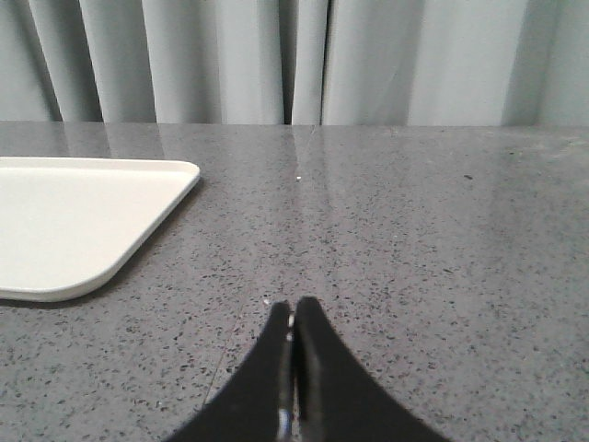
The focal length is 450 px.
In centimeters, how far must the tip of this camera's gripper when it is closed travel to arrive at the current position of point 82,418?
13.7

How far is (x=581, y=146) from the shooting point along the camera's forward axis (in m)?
0.508

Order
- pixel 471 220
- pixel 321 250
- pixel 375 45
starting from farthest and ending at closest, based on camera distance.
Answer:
1. pixel 375 45
2. pixel 471 220
3. pixel 321 250

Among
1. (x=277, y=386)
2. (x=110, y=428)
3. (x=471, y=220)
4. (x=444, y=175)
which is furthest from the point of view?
(x=444, y=175)

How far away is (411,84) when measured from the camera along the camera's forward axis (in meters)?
0.629

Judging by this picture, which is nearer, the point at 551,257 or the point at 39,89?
the point at 551,257

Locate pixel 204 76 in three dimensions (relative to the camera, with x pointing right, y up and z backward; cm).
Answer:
(-12.6, 19.3, -66.0)

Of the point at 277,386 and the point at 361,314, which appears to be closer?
the point at 277,386

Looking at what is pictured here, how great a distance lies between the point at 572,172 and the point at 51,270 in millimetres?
457

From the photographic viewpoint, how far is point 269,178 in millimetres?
450

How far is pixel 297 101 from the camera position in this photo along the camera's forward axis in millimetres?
622

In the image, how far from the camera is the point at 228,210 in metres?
0.384

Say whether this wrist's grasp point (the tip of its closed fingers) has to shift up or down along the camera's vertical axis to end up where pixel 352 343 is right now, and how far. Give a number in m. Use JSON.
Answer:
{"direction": "down", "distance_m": 0.037}

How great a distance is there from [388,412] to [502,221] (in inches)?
12.73

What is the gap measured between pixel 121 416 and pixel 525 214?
319mm

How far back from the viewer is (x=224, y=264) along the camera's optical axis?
30.6cm

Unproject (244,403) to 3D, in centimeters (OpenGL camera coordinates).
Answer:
(-0.7, -3.0, -7.0)

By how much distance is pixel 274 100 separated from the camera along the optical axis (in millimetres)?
627

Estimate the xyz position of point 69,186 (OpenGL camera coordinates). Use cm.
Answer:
(-21.2, 2.3, -43.6)

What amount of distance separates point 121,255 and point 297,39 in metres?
0.407

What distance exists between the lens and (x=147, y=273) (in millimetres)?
299

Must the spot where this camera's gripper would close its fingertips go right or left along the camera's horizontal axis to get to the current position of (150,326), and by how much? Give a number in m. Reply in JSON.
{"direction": "left", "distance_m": 0.081}

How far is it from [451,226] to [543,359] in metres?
0.141

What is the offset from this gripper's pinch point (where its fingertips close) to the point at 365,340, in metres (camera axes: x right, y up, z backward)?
(0.035, -0.035, -0.119)

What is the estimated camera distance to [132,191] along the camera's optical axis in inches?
16.62

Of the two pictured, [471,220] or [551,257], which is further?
[471,220]

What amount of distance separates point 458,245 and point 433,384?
0.136 meters
